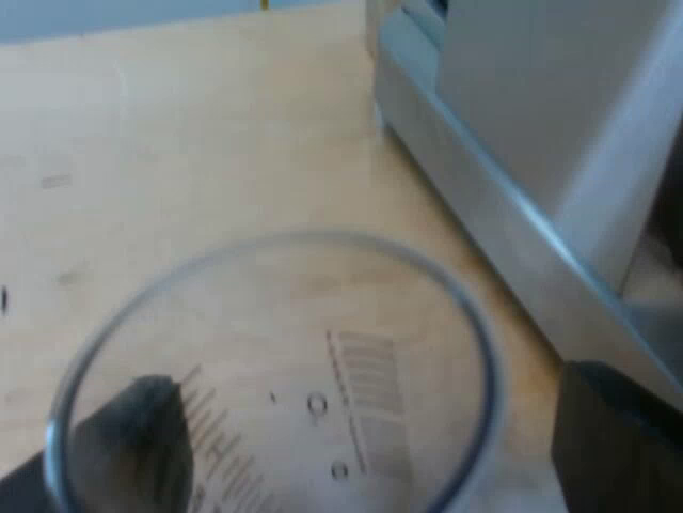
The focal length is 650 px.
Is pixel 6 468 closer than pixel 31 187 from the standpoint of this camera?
Yes

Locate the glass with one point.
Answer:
(288, 374)

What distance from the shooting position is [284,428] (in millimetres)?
198

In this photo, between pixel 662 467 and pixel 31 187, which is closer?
pixel 662 467

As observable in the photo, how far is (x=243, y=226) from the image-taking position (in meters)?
0.265

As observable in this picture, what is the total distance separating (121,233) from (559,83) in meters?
0.174

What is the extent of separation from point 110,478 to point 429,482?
0.380ft

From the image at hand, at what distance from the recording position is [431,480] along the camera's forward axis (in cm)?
18.6

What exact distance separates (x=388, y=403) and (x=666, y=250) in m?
0.091

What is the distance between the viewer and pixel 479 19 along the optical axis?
0.209 meters

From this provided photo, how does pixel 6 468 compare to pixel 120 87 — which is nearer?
pixel 6 468

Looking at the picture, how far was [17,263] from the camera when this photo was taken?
24.7cm

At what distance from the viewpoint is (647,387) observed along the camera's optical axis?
164 millimetres

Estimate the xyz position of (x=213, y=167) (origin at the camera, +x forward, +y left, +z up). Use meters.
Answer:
(0.293, 0.062, 0.048)

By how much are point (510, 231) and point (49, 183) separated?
197mm

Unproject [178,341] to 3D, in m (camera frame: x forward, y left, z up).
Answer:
(0.218, 0.057, -0.023)

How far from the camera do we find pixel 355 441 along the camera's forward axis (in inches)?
7.67

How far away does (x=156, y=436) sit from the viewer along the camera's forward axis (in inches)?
4.11
